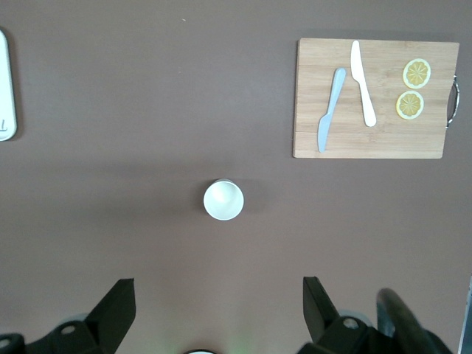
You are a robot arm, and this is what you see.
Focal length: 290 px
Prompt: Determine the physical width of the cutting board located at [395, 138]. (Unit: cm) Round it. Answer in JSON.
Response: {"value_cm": 33}

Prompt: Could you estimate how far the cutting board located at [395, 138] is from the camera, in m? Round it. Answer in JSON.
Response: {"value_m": 0.62}

